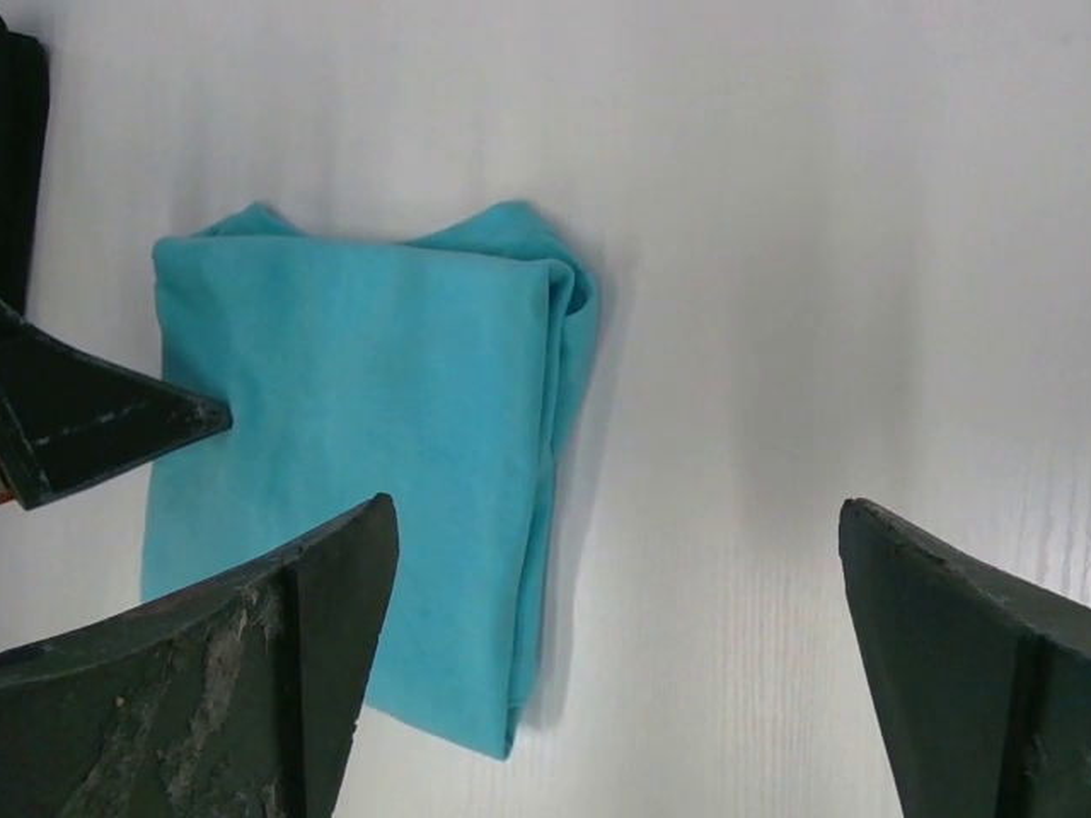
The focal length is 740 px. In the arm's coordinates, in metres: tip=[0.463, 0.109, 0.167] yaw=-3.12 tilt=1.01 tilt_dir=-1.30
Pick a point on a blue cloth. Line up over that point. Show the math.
Blue cloth: pixel (392, 357)
Going straight down, the gripper lands at: (763, 500)
Offset right in the image ≈ -0.162 m
Offset up in the image ≈ 0.063 m
Image right, in the arm's axes = (cos(yaw), sin(yaw)) = (cos(-3.12), sin(-3.12)) = (-1.000, -0.022)
Image up, in the arm's axes = (-sin(yaw), cos(yaw)) = (0.022, -1.000)
Move = offset right · image right + offset up · image up = -0.162 · (-1.000, -0.022) + 0.063 · (0.022, -1.000) = (0.163, -0.059) m
Target = tip + move = (0.463, 0.109) + (0.163, -0.059) = (0.626, 0.050) m
Length of the move = √(0.163² + (-0.059)²) = 0.173 m
Already lined up (within 0.02 m)? 0.173 ≥ 0.02, so no
